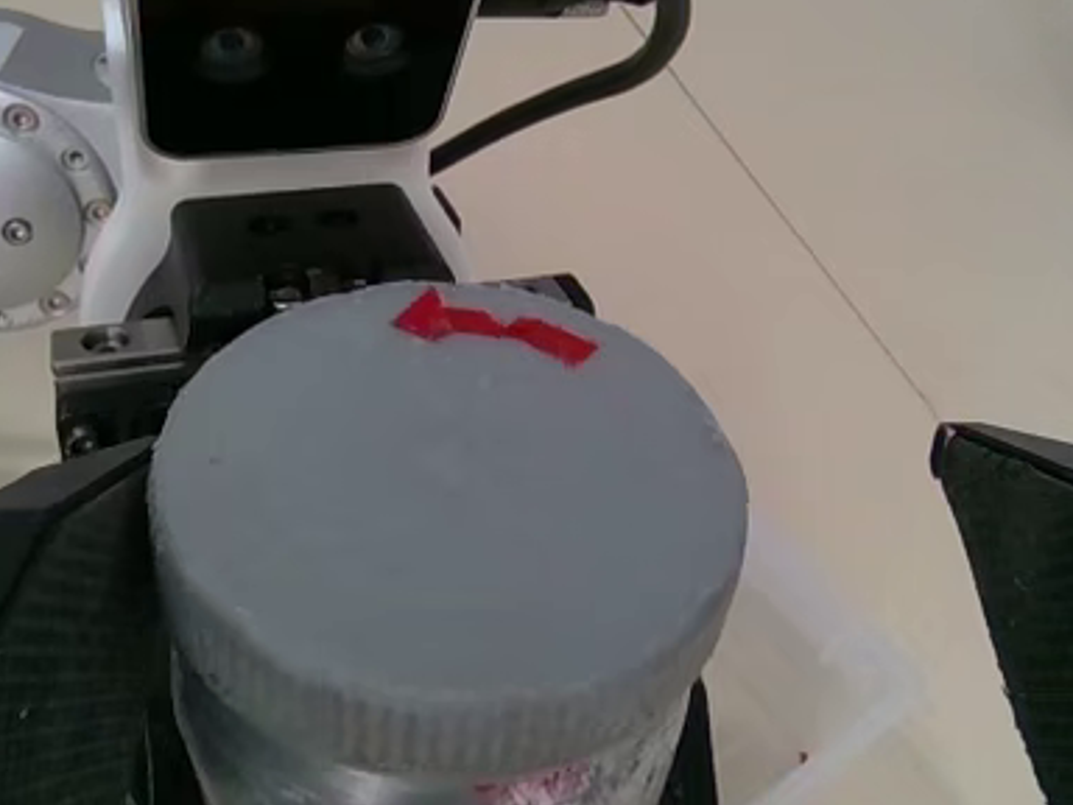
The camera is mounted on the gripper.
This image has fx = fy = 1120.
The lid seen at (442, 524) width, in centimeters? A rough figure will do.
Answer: It's about 4cm across.
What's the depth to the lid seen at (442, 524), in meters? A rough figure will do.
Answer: Estimated at 0.08m.
